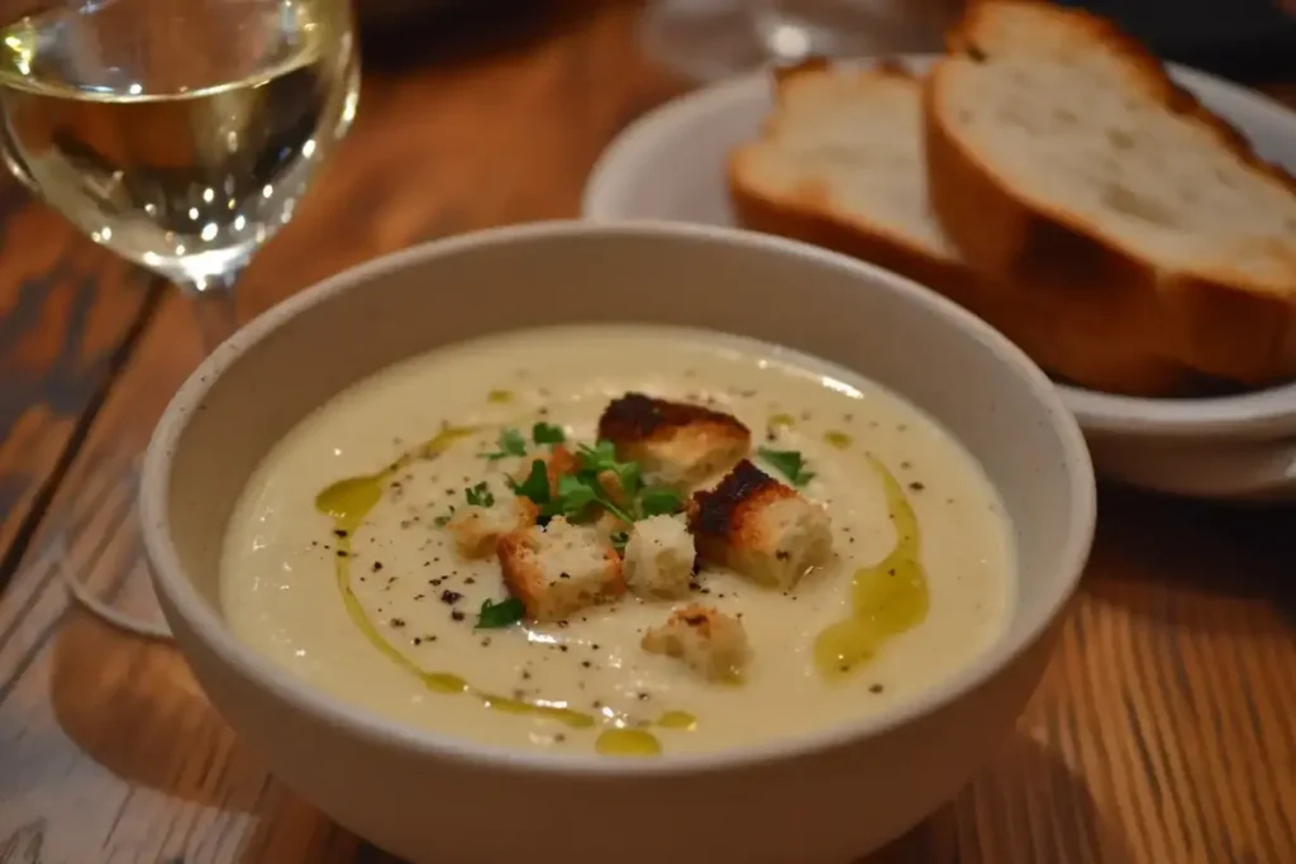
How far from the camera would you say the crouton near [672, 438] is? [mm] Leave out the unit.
347

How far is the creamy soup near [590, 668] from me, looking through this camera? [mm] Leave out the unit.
306

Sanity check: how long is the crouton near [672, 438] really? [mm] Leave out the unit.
27

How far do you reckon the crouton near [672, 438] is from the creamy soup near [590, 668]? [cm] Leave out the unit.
5.6

